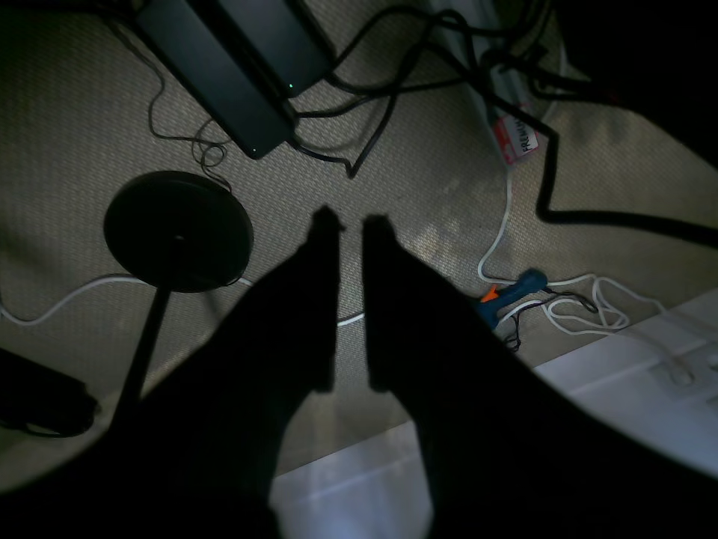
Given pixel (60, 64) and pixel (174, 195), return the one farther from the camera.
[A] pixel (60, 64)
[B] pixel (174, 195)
[B]
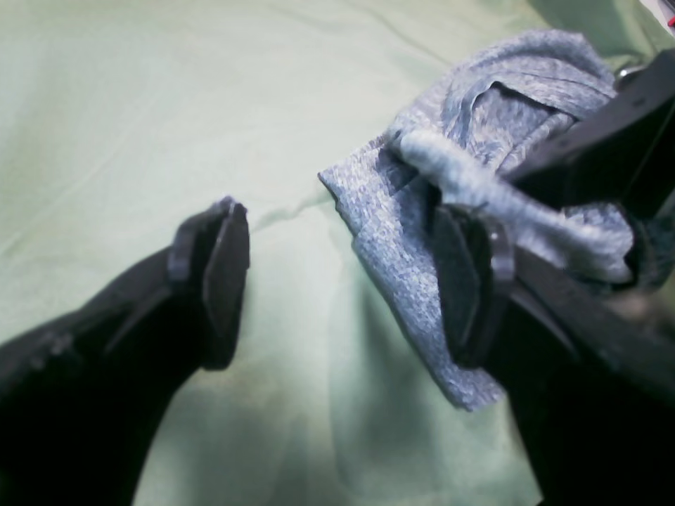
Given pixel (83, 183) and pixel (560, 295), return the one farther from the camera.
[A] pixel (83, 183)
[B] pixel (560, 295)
[A]
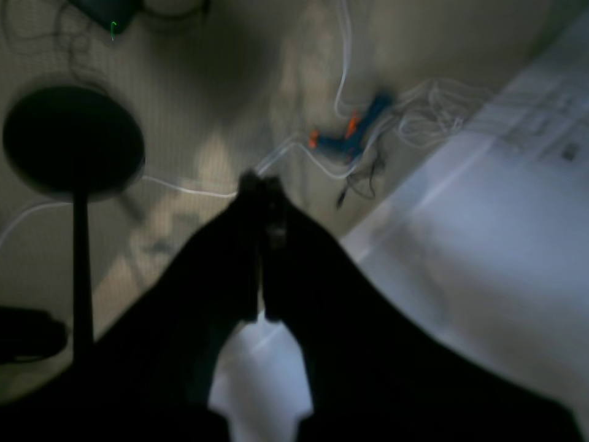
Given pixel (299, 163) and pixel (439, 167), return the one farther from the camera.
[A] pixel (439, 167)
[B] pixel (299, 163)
[A]
